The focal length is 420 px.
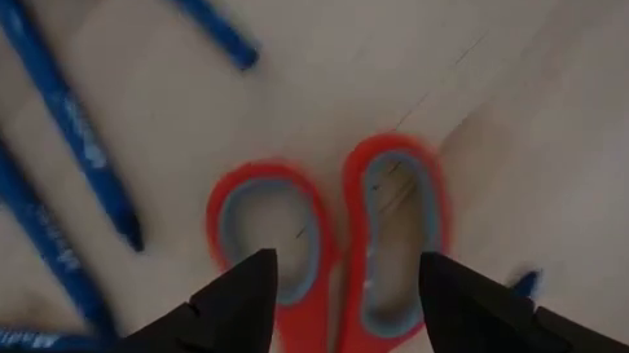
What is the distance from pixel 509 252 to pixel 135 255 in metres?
0.132

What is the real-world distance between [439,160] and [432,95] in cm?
2.2

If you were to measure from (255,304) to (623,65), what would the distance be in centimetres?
15.0

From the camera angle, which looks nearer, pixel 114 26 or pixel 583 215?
pixel 114 26

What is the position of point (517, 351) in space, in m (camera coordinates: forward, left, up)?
(0.063, -0.032, -0.027)

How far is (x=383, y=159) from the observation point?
0.140 meters

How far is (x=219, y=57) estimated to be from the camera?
13.2 cm

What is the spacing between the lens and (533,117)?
145mm

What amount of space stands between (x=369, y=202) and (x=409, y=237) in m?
0.020

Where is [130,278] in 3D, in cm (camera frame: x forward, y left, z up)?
(13.8, 6.2, -3.4)

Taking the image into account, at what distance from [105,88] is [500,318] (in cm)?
12.4

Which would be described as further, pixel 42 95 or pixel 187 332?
pixel 42 95

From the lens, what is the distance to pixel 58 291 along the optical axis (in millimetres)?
136

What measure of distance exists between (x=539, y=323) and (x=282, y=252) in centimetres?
9.0

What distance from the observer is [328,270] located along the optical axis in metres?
0.140

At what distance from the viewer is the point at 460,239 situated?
0.149 meters

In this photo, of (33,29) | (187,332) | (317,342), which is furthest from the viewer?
(317,342)

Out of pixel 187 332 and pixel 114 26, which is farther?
pixel 114 26

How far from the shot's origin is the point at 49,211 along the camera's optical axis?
132 millimetres

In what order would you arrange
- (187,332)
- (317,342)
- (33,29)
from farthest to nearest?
1. (317,342)
2. (33,29)
3. (187,332)

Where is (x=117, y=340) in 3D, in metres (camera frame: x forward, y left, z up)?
(0.139, 0.067, -0.056)

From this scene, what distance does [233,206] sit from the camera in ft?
0.454

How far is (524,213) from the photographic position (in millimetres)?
150
